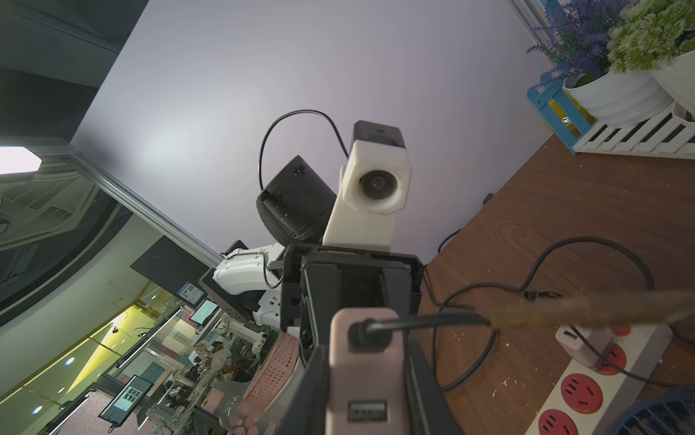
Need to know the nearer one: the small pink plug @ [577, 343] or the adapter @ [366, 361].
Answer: The adapter
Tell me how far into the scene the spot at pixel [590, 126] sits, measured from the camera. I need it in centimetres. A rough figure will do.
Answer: Approx. 49 centimetres
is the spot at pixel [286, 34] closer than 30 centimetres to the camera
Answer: No
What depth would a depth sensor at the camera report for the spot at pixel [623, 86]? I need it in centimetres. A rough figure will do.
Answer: Approx. 39 centimetres
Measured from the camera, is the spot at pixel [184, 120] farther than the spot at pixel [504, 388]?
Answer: Yes
